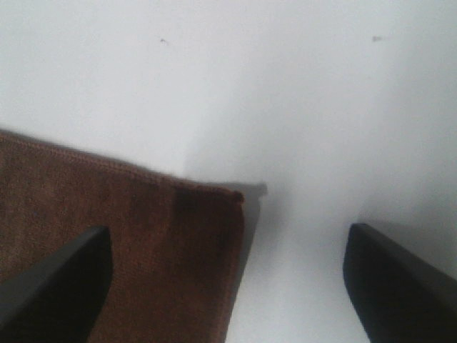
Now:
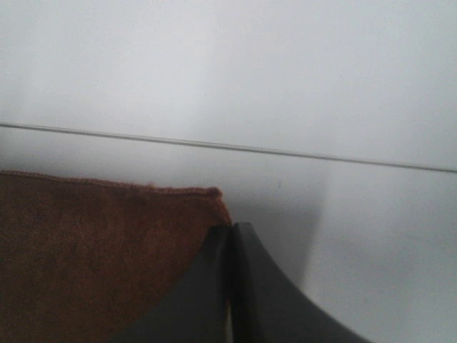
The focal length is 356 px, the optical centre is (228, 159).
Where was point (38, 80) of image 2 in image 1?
out of view
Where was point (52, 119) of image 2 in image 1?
out of view
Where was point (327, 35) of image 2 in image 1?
out of view
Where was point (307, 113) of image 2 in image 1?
out of view
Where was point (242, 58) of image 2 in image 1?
out of view
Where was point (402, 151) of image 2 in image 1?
out of view
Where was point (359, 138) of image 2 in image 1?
out of view
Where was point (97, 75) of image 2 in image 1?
out of view
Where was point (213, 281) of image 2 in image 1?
on the gripper
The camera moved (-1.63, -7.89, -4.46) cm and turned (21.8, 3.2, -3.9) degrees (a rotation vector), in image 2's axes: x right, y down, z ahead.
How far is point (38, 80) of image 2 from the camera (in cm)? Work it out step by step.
Same point in image 1: out of view, so can't triangulate
Depth ~ 30.4 cm
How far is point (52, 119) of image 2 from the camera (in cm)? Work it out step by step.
Same point in image 1: out of view, so can't triangulate
Depth ~ 28.0 cm
